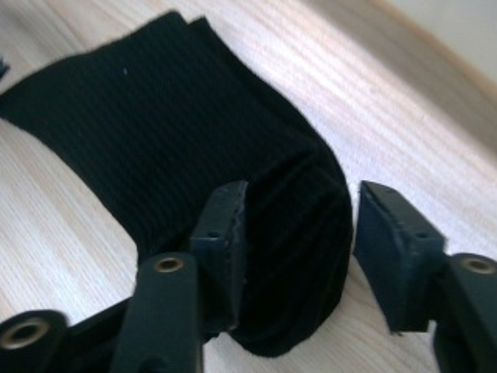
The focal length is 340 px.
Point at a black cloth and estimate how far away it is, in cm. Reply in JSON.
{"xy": [151, 111], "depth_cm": 12.9}
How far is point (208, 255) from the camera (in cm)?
7.1
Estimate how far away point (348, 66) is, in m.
0.149
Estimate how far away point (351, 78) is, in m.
0.148
